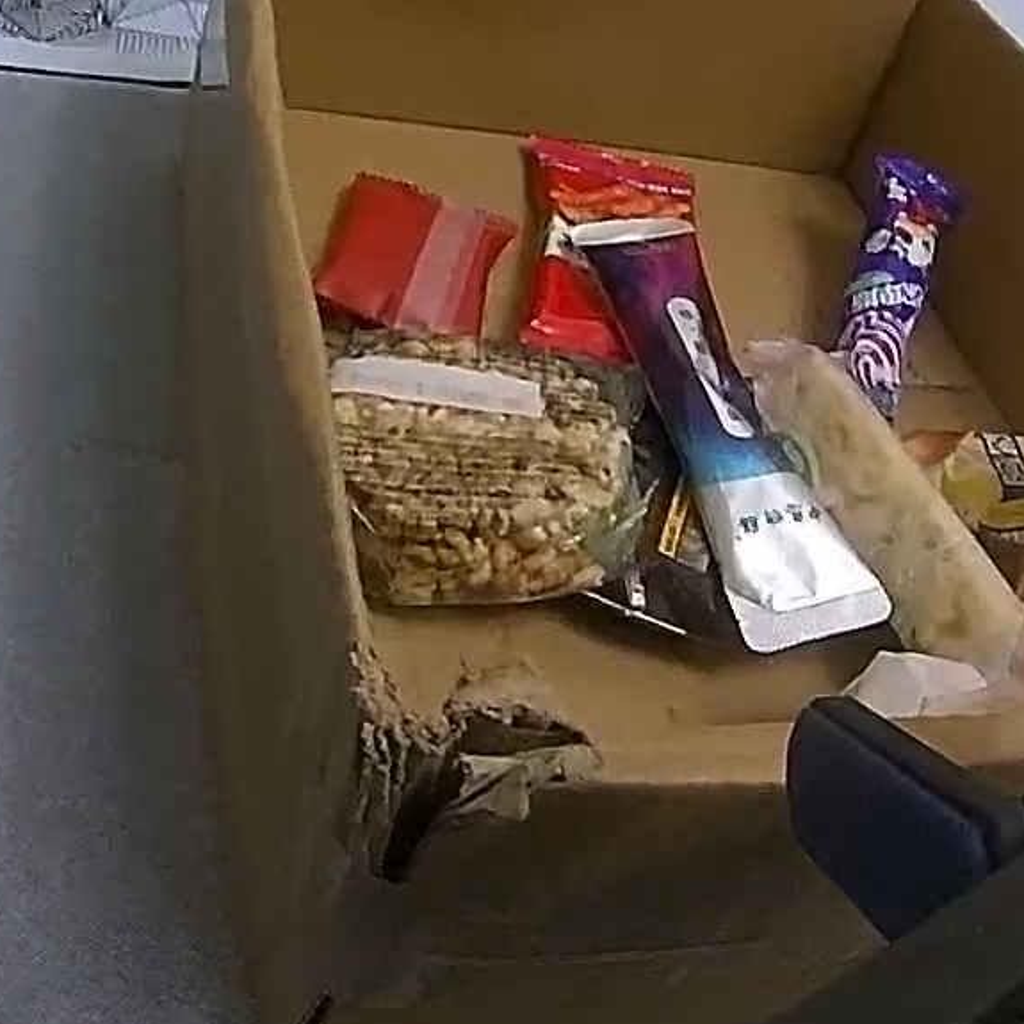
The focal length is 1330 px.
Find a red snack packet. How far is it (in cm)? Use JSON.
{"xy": [406, 264], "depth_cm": 40.1}
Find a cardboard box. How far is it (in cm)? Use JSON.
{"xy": [495, 834], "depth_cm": 17.4}
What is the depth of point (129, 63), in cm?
53.1
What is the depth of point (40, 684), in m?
0.310
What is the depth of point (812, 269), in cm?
47.2
